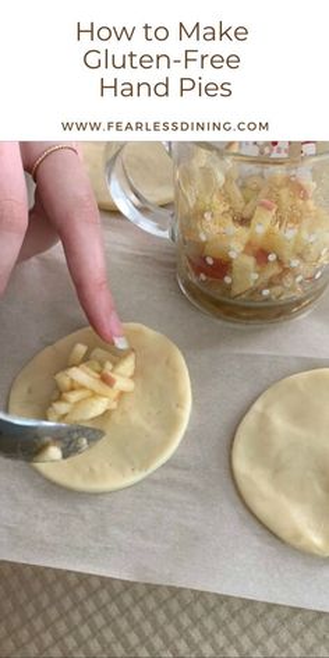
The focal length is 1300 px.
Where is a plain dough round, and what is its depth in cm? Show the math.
Position in the image: (130, 421)
Edges: (10, 411), (190, 395)
Apparent size = √((190 - 10)² + (411 - 395)²) = 181 px
Actual size ≈ 10.2 cm
Distance from the camera = focal length · actual size / apparent size = 1300 · 10.2 / 181 = 73.3 cm
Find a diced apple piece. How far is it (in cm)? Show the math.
Position in the image: (91, 382)
Edges: (69, 371), (115, 395)
Apparent size = √((115 - 69)² + (395 - 371)²) = 52 px
Actual size ≈ 2.9 cm
Distance from the camera = focal length · actual size / apparent size = 1300 · 2.9 / 52 = 72.5 cm
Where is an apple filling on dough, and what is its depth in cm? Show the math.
Position in the image: (91, 384)
Edges: (48, 417), (133, 352)
Apparent size = √((133 - 48)² + (417 - 352)²) = 107 px
Actual size ≈ 6.0 cm
Distance from the camera = focal length · actual size / apparent size = 1300 · 6.0 / 107 = 72.9 cm
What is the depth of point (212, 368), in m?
0.750
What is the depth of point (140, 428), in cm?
72.5
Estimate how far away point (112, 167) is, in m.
0.773
